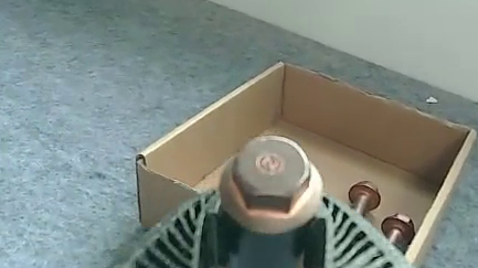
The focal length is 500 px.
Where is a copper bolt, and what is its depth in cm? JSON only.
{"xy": [363, 194], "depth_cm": 31.7}
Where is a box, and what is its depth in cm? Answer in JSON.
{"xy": [361, 136], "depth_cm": 37.2}
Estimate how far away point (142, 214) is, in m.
0.285
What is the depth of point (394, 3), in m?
0.481
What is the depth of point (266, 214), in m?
0.108
